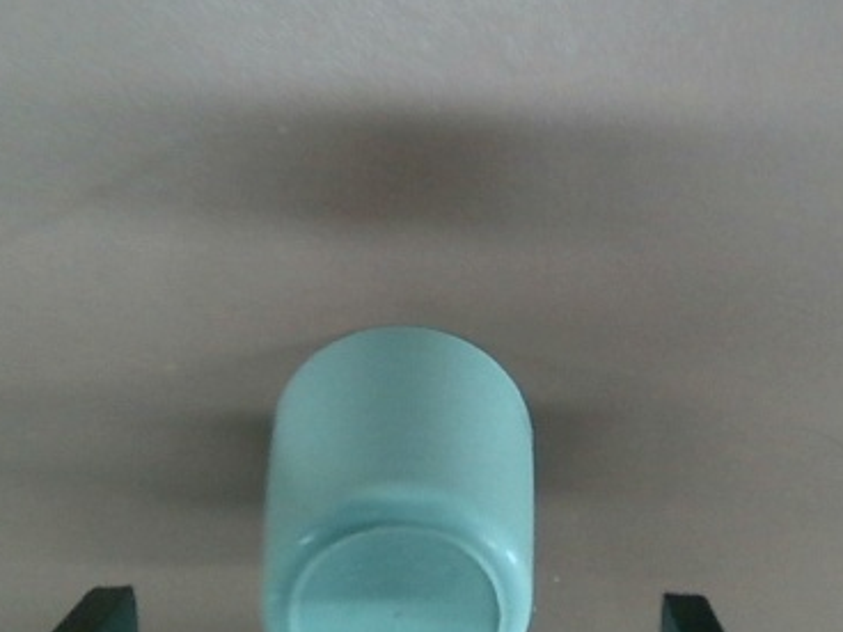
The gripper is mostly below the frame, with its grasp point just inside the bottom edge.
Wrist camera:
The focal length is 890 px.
how far the light blue cup near column 397, row 580 from gripper fingers
Answer in cm. Number only.
1.0

